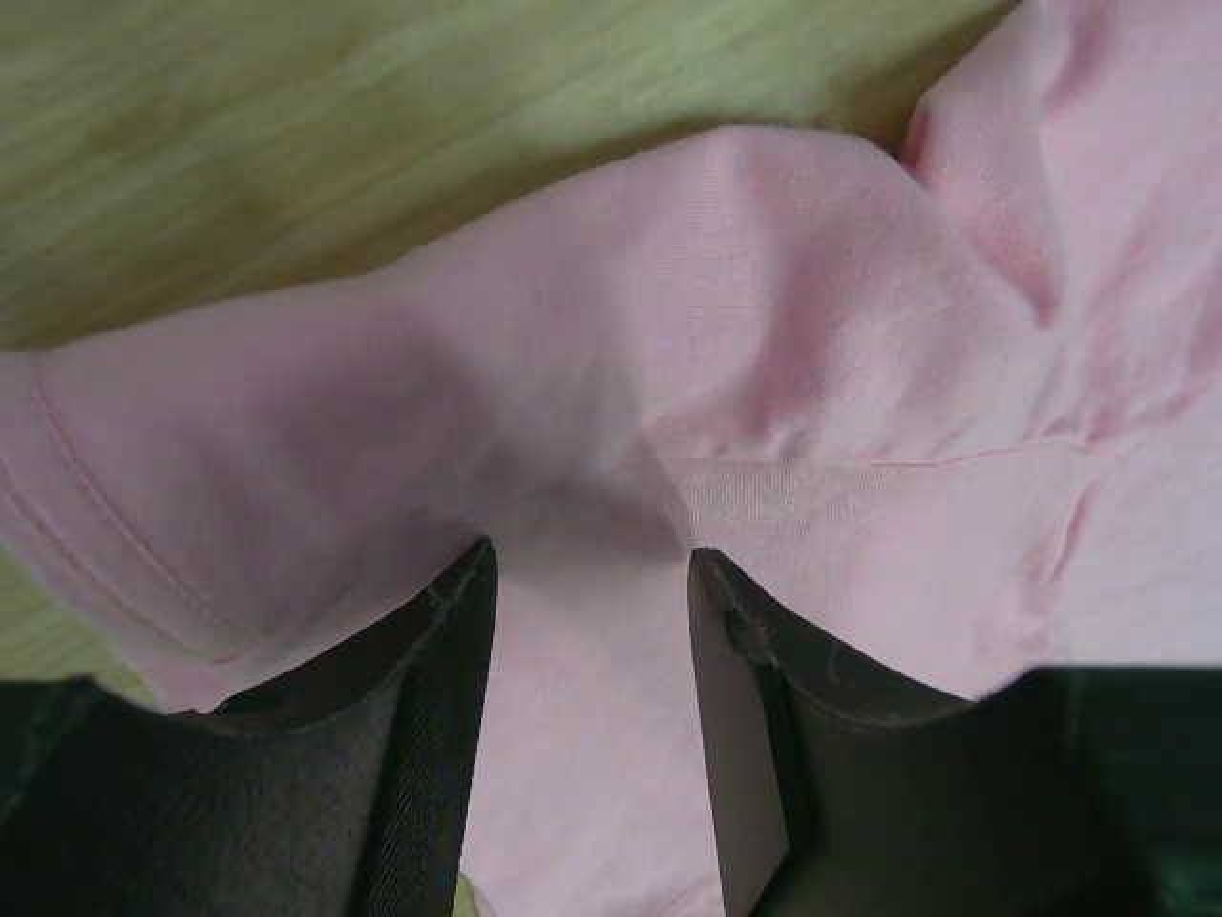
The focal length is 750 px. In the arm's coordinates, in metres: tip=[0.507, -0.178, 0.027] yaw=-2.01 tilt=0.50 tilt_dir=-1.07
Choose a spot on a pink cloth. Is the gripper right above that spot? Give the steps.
Pink cloth: pixel (764, 306)
Going straight down, the gripper lands at: (584, 534)
Error right in the image: about 0.035 m
Error up in the image: about 0.046 m
Image right, in the arm's axes = (cos(yaw), sin(yaw)) = (cos(-2.01), sin(-2.01)) = (-0.425, -0.905)
Image up, in the arm's axes = (-sin(yaw), cos(yaw)) = (0.905, -0.425)
Move = error right * image right + error up * image up = 0.035 * (-0.425, -0.905) + 0.046 * (0.905, -0.425) = (0.027, -0.051) m
Target = tip + move = (0.507, -0.178) + (0.027, -0.051) = (0.534, -0.229) m
Distance to move = sqrt(0.027^2 + (-0.051)^2) = 0.058 m
Lined up (within 0.02 m)? 0.058 >= 0.02, so no
